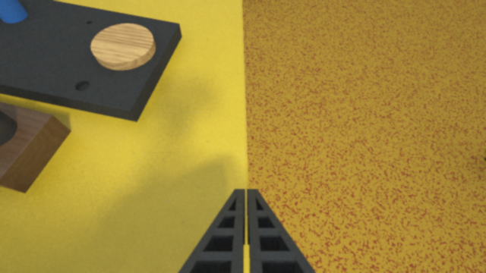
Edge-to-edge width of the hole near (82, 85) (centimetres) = 1.1
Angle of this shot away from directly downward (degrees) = 30
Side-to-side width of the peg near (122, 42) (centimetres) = 5.3
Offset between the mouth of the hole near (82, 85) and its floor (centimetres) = 0.4
